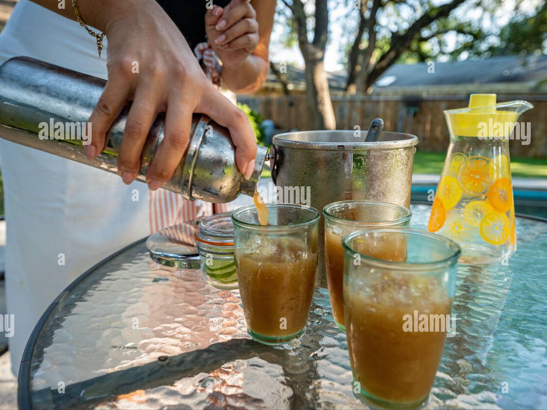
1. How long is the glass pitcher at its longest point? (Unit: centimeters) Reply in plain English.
Tip to tip, the glass pitcher measures about 21.9 centimeters.
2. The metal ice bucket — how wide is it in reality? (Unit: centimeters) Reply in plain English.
The width across the metal ice bucket works out to 17.1 centimeters.
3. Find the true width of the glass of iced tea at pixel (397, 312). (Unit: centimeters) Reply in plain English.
In reality, the glass of iced tea at pixel (397, 312) is 8.6 centimeters wide.
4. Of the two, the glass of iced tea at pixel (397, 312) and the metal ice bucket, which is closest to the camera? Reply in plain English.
Of the glass of iced tea at pixel (397, 312) and the metal ice bucket, the lower depth value goes to the glass of iced tea.
